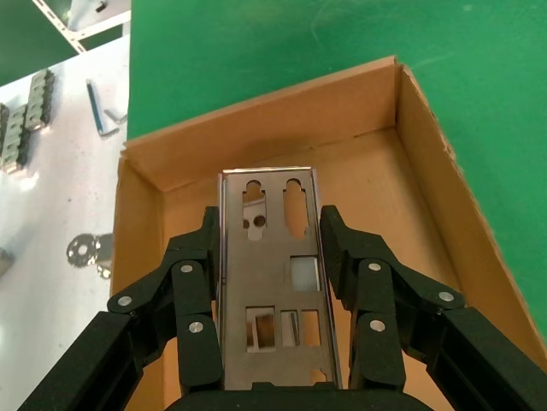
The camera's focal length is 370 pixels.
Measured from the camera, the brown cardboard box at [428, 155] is 0.21 m away.
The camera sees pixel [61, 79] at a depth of 0.56 m.
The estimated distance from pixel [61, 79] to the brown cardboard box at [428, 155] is 0.57 m.
